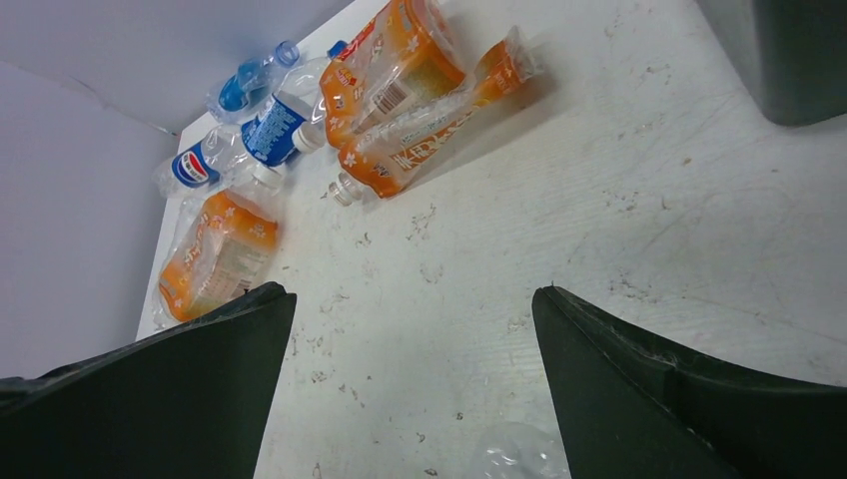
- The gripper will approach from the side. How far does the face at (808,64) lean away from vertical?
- 5°.
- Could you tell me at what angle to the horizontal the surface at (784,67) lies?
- 84°.
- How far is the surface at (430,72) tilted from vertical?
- 11°.
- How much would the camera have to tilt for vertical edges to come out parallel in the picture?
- 48°.
